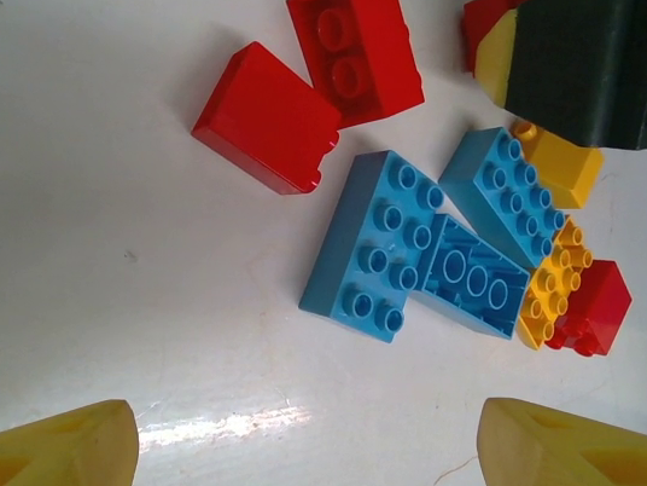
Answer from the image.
Question: Which way, leftward or rightward in the camera's view, must the light blue lego at (489, 180) be slid to knock into the blue brick at (363, 277)? Answer in JSON.
Answer: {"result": "leftward"}

Question: When shrinking the frame from the right edge only, which survives the crop longest, the blue brick at (363, 277) or the light blue lego at (489, 180)? Answer in JSON.
Answer: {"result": "the blue brick"}

